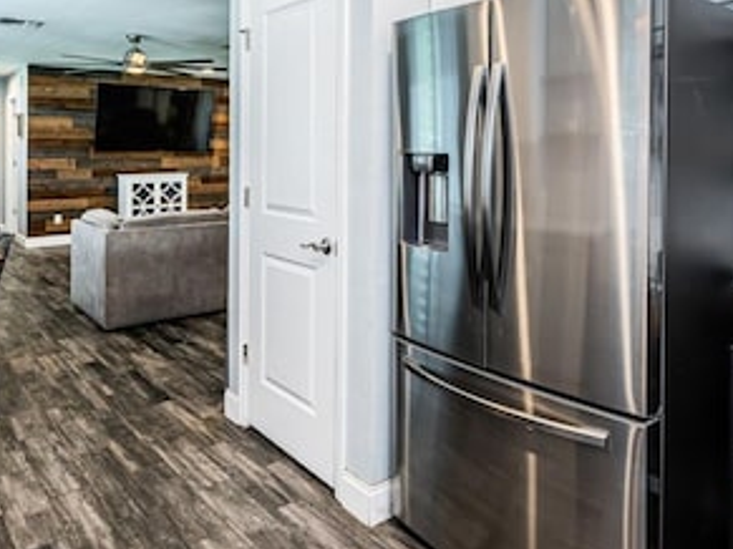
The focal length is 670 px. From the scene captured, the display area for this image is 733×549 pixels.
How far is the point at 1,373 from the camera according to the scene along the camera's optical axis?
3985 millimetres

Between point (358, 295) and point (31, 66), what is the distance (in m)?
7.38

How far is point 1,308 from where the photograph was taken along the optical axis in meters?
5.38

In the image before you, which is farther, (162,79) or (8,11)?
(162,79)

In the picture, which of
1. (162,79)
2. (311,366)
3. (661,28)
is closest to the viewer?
(661,28)

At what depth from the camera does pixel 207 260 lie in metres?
5.17

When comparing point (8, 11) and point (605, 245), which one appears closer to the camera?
point (605, 245)

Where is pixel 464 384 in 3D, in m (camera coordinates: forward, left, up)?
(2.16, -0.30, -0.33)

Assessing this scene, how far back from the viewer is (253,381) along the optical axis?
10.6 feet

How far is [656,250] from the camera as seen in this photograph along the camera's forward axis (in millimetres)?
1695

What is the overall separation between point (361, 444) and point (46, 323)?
3.41m

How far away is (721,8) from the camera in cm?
185

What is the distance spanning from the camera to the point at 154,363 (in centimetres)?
419

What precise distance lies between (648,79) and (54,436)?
2928 mm

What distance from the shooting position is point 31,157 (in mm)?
8262

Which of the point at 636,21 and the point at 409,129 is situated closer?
the point at 636,21

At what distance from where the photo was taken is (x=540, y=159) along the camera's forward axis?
1.85 meters

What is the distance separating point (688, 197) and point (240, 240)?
80.4 inches

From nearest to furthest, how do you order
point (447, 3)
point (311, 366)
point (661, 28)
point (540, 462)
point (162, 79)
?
1. point (661, 28)
2. point (540, 462)
3. point (447, 3)
4. point (311, 366)
5. point (162, 79)

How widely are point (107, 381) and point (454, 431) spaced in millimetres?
2434

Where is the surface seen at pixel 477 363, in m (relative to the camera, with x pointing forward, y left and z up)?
(2.11, -0.33, -0.26)

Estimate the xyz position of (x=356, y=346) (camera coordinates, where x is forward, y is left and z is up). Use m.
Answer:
(2.56, 0.04, -0.25)

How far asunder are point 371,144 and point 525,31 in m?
0.75
